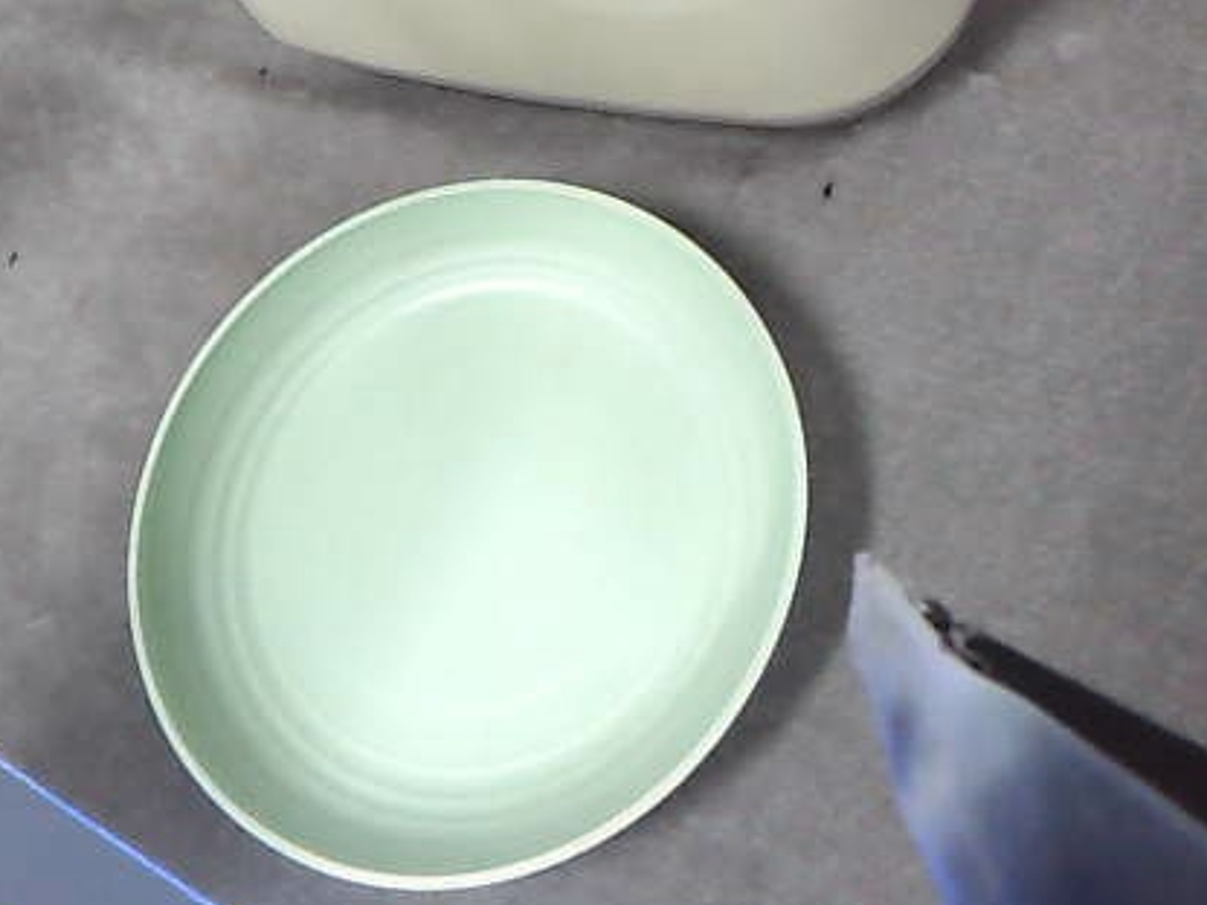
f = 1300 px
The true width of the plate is 198 mm.
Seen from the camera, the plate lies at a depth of 378 mm.
